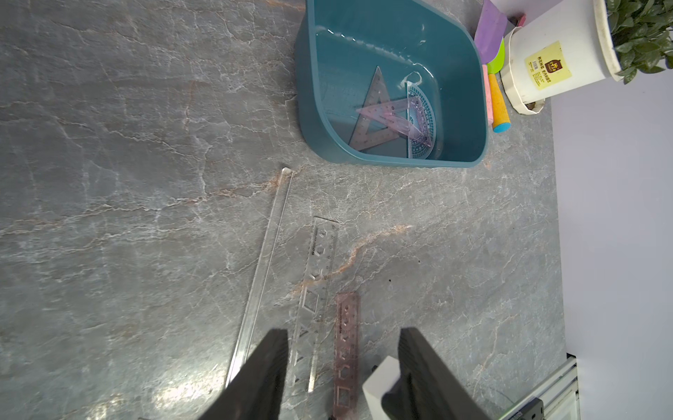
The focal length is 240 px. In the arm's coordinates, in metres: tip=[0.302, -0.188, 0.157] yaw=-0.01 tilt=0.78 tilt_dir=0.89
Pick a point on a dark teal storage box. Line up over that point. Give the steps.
Dark teal storage box: pixel (356, 35)
Spot straight below the gripper: (257, 282)
Error right in the image ≈ 0.098 m
Error up in the image ≈ 0.258 m
Image right, in the arm's axes = (cos(yaw), sin(yaw)) = (cos(-0.01), sin(-0.01)) = (1.000, -0.010)
Image up, in the arm's axes = (-sin(yaw), cos(yaw)) = (0.010, 1.000)
Move = error right × image right + error up × image up = 0.098 × (1.000, -0.010) + 0.258 × (0.010, 1.000) = (0.101, 0.257) m
New position = tip + move = (0.302, -0.188) + (0.101, 0.257) = (0.403, 0.069) m
Length of the move = √(0.101² + 0.257²) = 0.276 m
Lined up to begin with (within 0.02 m)? 0.276 ≥ 0.02, so no
